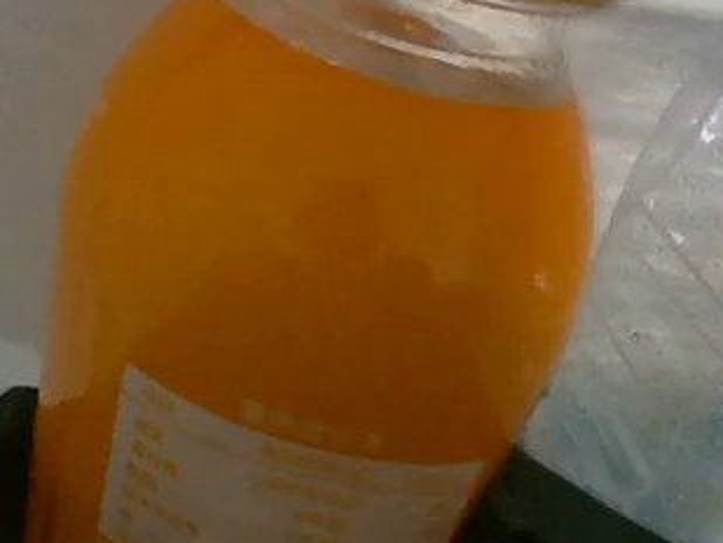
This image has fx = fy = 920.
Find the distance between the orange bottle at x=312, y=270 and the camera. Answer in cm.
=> 9.1 cm.
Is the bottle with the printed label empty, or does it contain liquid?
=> The bottle contains liquid, which fills it up to about the base of its neck.
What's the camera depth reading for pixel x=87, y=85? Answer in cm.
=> 13.2 cm.
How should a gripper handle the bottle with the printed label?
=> Grip its body firmly and keep it upright.
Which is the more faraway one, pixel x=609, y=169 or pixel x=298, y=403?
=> Pixel x=609, y=169.
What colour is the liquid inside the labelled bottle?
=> The liquid is orange.
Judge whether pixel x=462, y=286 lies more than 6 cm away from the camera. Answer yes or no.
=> Yes.
